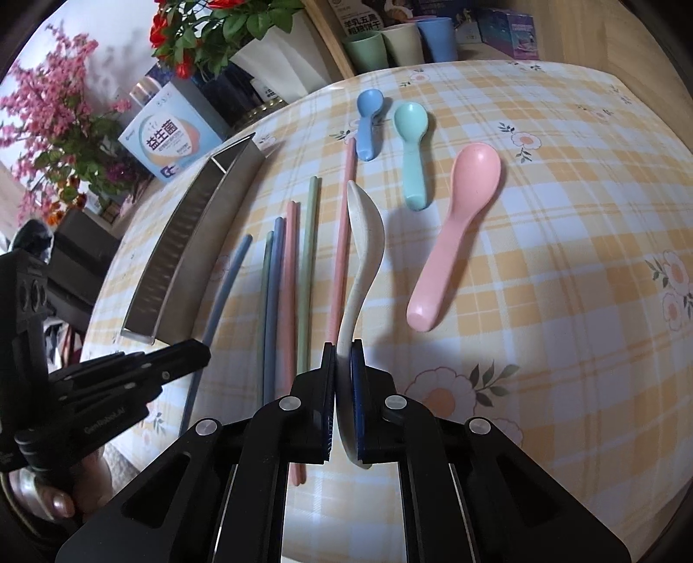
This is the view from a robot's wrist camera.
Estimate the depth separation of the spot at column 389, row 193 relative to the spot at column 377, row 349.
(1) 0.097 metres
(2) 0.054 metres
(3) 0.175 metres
(2)
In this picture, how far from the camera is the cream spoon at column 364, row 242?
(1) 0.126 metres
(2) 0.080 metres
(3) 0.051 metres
(1)
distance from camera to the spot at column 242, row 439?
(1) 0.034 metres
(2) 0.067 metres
(2)
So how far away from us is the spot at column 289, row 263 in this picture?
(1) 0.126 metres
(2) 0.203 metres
(2)
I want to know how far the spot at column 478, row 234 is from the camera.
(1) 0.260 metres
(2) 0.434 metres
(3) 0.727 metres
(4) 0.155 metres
(4)
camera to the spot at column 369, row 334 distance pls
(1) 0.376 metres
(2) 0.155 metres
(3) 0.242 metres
(2)
